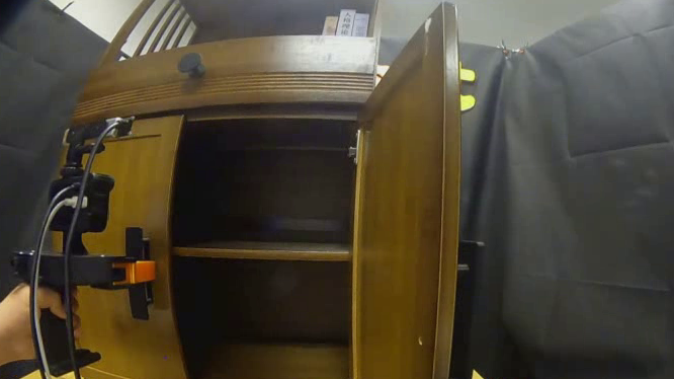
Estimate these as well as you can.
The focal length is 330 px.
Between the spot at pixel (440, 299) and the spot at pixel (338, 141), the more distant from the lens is the spot at pixel (338, 141).
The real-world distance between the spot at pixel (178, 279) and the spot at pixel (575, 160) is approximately 90.5cm.
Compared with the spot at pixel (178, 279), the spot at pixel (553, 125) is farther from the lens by 34.3cm.
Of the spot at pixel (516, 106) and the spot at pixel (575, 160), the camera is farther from the spot at pixel (516, 106).
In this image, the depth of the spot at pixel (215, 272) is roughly 70.6cm.
